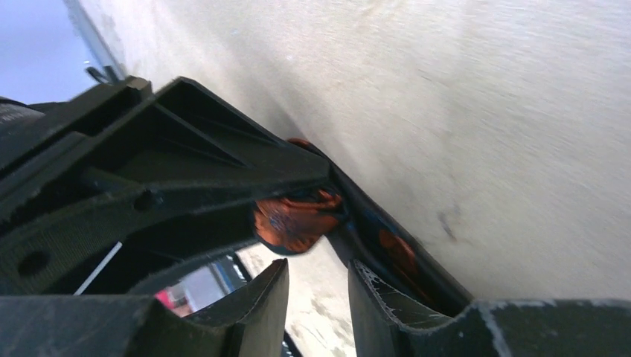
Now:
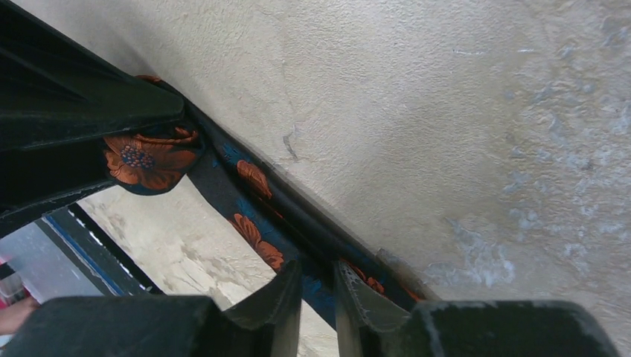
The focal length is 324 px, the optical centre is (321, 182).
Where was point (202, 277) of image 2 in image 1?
[328, 334]
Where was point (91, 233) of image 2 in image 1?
[235, 266]
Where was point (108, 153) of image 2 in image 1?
[257, 214]
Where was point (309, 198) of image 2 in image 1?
[467, 287]
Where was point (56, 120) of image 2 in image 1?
[220, 190]
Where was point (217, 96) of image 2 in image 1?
[364, 161]
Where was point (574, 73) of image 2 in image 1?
out of view
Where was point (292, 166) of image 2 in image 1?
[449, 247]
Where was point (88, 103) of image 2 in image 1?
[246, 170]
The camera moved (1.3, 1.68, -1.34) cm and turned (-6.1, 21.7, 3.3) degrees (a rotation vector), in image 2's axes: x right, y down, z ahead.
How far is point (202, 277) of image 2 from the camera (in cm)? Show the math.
Match in image 1: (328, 334)
Lens distortion: small
With the camera's turn undone = (328, 334) rotated by (6.1, -21.7, -3.3) degrees = (211, 304)
Parallax in y = 304 - 277 = 27 px
Pixels from centre = 304 - 182 = 122 px
Depth = (focal length · move down - pixels from centre · move ahead) / parallax = (324 · 1.68 - 122 · (-1.34)) / 27 = (544.32 - (-163.48)) / 27 = 707.8 / 27 = 26.2 cm
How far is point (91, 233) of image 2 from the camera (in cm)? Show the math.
Match in image 1: (235, 266)
Lens distortion: small
With the camera's turn undone = (235, 266) rotated by (6.1, -21.7, -3.3) degrees = (91, 252)
Parallax in y = 252 - 233 = 19 px
Pixels from centre = 252 - 182 = 70 px
Depth = (focal length · move down - pixels from centre · move ahead) / parallax = (324 · 1.68 - 70 · (-1.34)) / 19 = (544.32 - (-93.8)) / 19 = 638.12 / 19 = 33.6 cm
